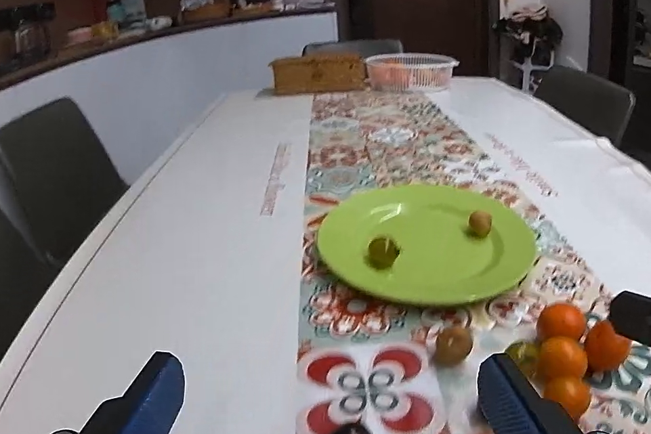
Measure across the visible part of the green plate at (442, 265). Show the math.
Real size ≈ 21.6 cm
Edge pixels: (317, 238), (536, 252)
Size in pixels = sqrt((536 - 317)^2 + (252 - 238)^2) = 219 px
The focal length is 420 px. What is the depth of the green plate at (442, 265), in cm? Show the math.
Depth = focal length * real size / size in pixels = 420 * 21.6 / 219 = 41.4 cm
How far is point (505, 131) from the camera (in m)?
0.742
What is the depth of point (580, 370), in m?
0.242
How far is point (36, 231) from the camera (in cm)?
81.5
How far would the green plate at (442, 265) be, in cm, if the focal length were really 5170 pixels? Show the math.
Depth = focal length * real size / size in pixels = 5170 * 21.6 / 219 = 509.9 cm
